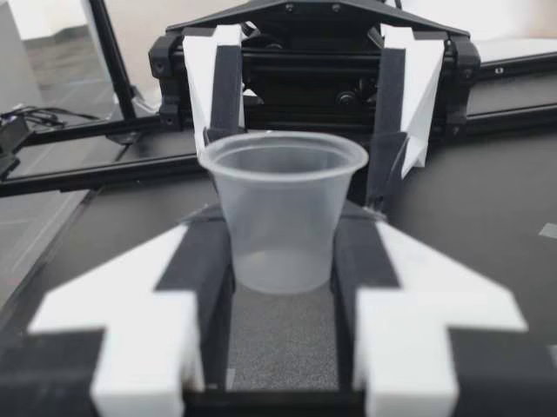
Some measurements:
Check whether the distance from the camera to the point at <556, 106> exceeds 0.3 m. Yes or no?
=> yes
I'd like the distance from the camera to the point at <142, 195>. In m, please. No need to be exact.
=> 0.65 m
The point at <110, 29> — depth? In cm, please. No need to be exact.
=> 77 cm
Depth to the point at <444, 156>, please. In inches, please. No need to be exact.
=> 23 in
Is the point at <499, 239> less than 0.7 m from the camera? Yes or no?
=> yes
